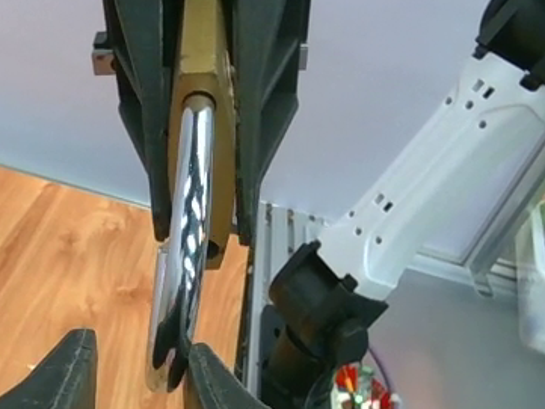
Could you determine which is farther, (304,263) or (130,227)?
(130,227)

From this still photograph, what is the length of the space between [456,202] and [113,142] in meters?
0.477

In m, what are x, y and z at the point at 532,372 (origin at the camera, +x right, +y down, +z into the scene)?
(0.286, 0.190, 0.785)

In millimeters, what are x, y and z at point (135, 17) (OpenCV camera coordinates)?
(-40, -53, 188)

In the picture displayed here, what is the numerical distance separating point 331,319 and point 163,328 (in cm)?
42.3

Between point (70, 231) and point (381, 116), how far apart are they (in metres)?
0.395

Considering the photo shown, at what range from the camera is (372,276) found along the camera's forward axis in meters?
0.535

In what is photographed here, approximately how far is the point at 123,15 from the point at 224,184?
58 mm

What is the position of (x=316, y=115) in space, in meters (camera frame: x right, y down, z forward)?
(0.048, -0.107, 0.832)

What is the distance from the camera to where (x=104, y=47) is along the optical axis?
9.09 inches

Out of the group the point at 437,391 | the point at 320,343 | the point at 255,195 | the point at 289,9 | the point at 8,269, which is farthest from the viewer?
the point at 437,391

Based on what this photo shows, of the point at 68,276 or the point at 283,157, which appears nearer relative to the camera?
the point at 68,276

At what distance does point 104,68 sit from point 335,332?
36.5 centimetres

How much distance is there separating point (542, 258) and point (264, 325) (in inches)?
12.51

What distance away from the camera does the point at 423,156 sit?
1.736 feet

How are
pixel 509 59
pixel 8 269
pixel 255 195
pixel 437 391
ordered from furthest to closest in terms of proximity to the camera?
pixel 437 391
pixel 8 269
pixel 509 59
pixel 255 195

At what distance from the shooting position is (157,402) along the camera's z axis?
0.561 m

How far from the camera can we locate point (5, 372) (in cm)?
52.6

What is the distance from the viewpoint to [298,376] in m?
0.597

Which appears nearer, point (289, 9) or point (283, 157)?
point (289, 9)

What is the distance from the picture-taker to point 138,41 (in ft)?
0.615

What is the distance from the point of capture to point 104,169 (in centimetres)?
87.2

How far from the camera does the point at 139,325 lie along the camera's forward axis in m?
0.630
